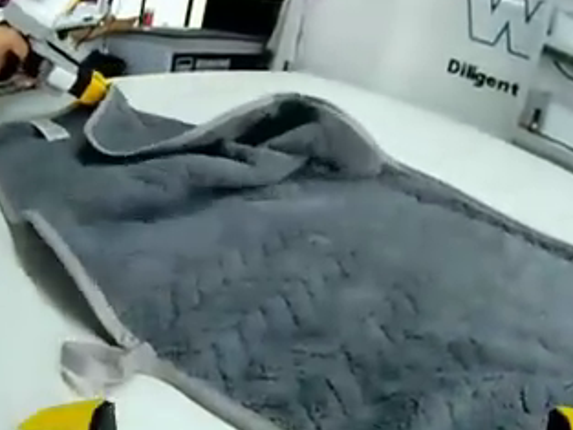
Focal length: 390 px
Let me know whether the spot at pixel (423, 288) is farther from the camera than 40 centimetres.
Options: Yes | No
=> No
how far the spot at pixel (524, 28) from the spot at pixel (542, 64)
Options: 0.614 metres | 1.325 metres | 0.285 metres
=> 0.285 metres
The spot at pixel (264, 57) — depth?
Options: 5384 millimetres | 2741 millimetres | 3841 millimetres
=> 2741 millimetres
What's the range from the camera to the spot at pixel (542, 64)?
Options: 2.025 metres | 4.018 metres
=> 2.025 metres
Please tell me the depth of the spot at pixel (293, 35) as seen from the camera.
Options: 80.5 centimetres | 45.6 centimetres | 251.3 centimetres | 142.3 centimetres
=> 251.3 centimetres
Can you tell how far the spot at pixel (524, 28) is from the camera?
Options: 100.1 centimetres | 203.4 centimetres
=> 203.4 centimetres
